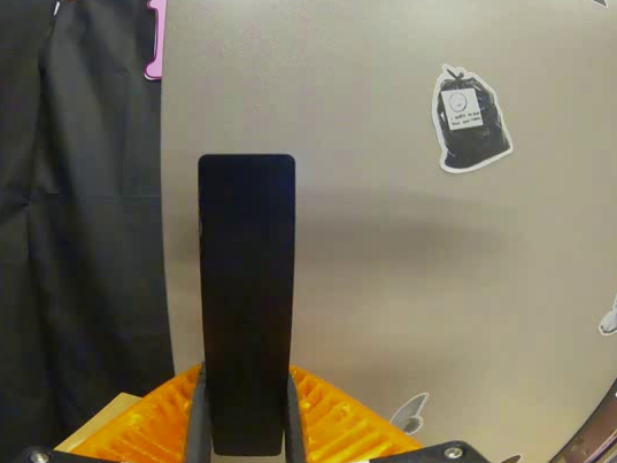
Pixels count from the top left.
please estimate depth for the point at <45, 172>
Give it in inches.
32.3 in
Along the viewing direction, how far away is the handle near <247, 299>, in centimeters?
12.1 cm
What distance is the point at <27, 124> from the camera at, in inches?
31.4 in
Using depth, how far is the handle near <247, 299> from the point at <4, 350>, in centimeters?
102.6 cm
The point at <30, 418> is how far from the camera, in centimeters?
72.7 cm
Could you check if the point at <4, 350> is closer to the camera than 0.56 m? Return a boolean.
False
